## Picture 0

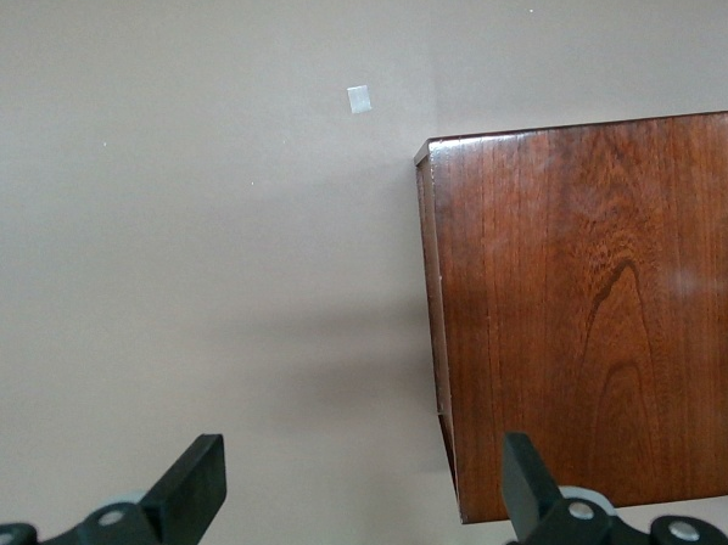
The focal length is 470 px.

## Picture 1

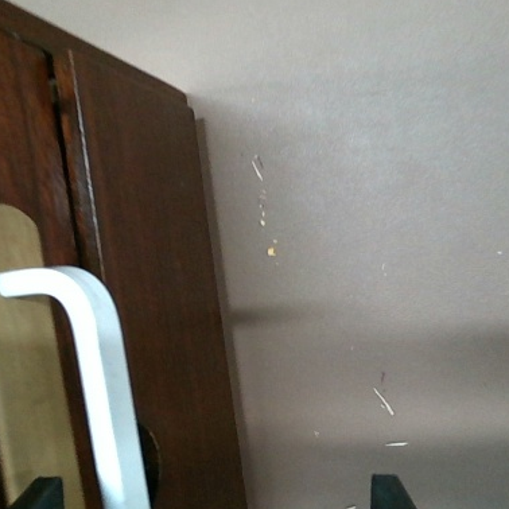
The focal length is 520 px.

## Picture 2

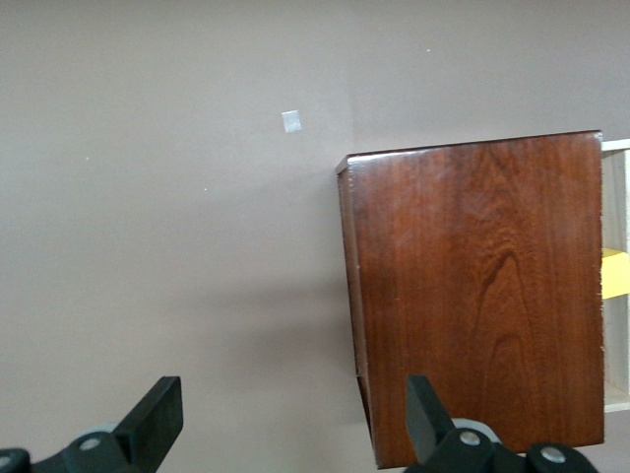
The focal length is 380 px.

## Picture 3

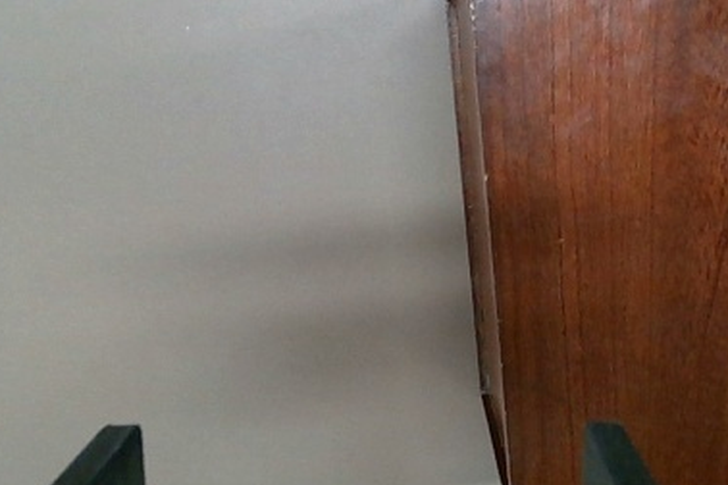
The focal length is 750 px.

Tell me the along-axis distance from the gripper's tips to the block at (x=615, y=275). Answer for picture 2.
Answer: 26.9 centimeters
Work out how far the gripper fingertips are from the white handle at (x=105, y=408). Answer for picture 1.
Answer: 4.5 centimeters
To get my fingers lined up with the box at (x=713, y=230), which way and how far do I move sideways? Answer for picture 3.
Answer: right 17.2 centimeters
